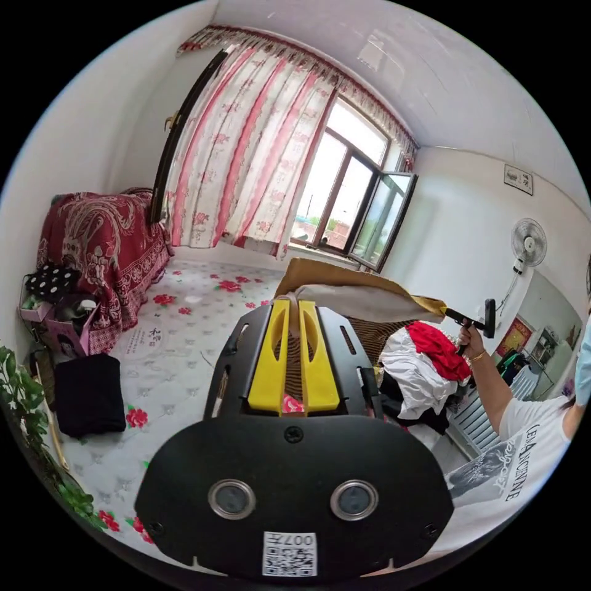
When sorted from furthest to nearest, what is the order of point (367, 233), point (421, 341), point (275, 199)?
point (367, 233)
point (275, 199)
point (421, 341)

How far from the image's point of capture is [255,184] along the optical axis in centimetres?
116.0

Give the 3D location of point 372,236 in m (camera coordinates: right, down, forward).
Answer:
(1.050, -0.878, 2.166)

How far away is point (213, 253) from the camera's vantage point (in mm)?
1440

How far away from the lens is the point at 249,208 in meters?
1.253

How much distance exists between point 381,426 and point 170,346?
2.675 ft

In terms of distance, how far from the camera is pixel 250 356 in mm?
77

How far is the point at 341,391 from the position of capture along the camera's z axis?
0.064 metres

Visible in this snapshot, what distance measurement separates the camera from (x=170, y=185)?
851mm

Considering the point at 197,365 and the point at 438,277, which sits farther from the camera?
the point at 438,277

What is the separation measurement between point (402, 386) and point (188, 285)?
140.2 cm

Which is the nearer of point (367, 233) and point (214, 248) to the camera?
point (214, 248)

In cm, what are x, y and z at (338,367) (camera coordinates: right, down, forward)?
(1.9, 3.0, 7.4)

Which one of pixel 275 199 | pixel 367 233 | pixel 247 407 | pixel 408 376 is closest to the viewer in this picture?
pixel 247 407

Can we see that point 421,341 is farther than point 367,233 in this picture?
No

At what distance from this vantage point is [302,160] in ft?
3.824

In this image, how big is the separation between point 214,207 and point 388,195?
2063 mm

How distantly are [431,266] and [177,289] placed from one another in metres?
2.454

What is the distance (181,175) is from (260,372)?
1.429 metres

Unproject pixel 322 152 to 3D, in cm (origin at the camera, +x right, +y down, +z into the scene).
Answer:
(27.3, -157.4, 144.3)

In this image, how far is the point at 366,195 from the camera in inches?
76.45

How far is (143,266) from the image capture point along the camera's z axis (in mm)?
729

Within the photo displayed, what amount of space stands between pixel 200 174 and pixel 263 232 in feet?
2.316
